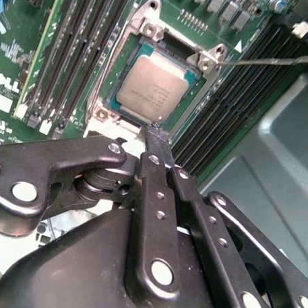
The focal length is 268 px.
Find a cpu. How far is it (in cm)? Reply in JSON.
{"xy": [153, 87], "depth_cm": 19.3}
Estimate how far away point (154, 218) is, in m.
0.080
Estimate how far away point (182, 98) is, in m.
0.205
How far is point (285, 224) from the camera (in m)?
0.160
